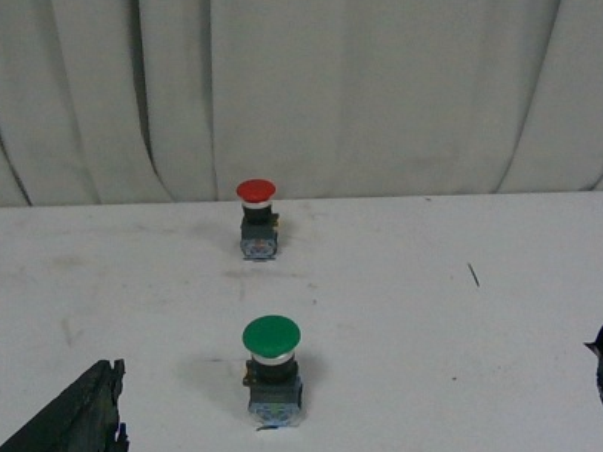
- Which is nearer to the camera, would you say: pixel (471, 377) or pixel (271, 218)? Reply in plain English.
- The closer one is pixel (471, 377).
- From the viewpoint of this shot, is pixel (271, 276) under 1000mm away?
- yes
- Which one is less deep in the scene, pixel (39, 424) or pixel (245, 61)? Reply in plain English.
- Pixel (39, 424) is closer to the camera.
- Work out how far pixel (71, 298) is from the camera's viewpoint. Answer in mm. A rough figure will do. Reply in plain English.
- It's roughly 547mm from the lens.
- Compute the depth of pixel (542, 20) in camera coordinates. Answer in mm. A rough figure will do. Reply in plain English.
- About 582mm.
